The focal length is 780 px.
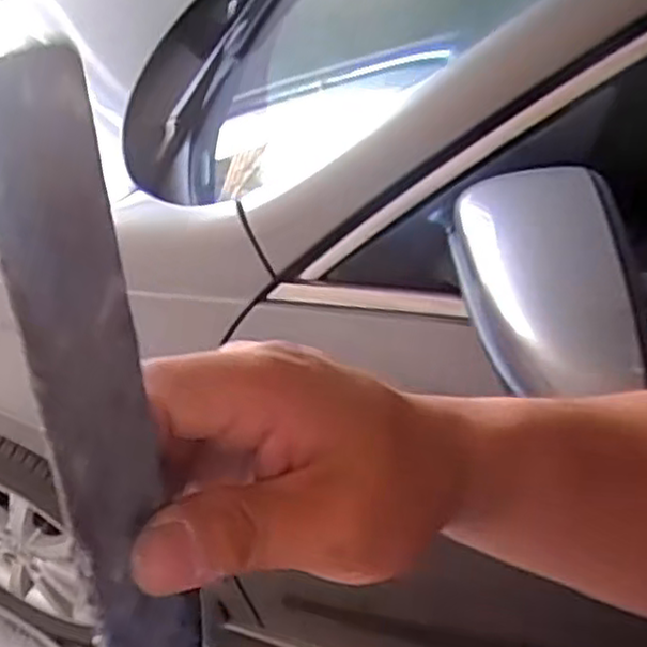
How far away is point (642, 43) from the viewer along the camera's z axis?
0.651 metres

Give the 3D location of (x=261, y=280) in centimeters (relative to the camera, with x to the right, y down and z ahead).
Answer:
(-6.7, -4.2, 79.9)

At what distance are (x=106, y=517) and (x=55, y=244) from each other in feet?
0.223

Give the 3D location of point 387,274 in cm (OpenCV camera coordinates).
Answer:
(5.6, -4.5, 76.7)

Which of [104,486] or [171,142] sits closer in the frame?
[104,486]

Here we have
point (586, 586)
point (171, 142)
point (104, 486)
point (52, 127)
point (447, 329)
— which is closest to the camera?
point (52, 127)

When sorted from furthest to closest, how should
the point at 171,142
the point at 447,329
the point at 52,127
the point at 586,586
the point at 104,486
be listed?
the point at 171,142
the point at 447,329
the point at 586,586
the point at 104,486
the point at 52,127

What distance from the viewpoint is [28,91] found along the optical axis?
14.3cm

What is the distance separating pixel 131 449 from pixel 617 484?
0.188 meters

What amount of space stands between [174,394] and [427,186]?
56.0 centimetres

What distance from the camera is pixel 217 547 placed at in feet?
0.640

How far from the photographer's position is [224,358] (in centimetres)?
20.3

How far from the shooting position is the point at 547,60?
75.8 cm

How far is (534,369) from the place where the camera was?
1.734ft

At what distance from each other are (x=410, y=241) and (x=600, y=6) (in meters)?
0.238

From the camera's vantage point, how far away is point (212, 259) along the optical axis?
0.806 meters

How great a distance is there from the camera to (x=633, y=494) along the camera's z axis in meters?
0.297

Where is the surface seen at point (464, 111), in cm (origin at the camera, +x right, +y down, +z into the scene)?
(12.9, -20.1, 79.9)

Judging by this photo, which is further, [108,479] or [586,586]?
[586,586]

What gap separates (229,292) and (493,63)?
1.053 ft

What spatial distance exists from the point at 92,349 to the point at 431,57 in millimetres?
1238

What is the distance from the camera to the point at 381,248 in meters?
0.754

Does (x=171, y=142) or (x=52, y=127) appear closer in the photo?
(x=52, y=127)
